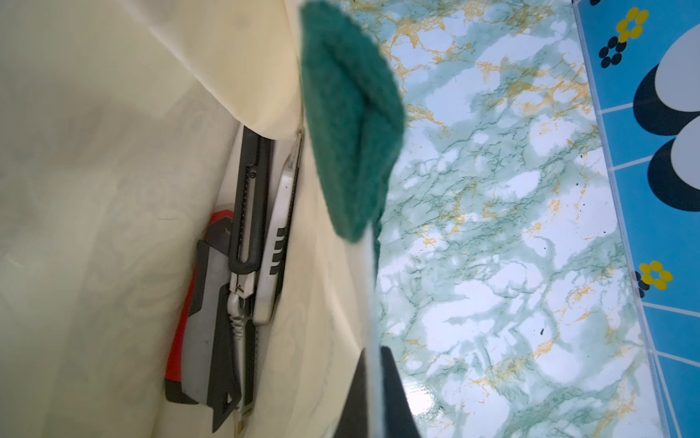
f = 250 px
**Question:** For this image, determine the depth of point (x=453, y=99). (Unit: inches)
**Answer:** 10.7 in.

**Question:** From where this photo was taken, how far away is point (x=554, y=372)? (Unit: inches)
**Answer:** 10.1 in.

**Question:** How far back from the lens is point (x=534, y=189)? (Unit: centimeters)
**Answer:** 27.0 cm.

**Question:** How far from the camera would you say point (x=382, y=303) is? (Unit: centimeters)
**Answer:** 25.3 cm.

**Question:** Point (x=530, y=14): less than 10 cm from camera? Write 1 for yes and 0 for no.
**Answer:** 0

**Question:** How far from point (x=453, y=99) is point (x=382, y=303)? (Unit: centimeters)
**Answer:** 21.8 cm.

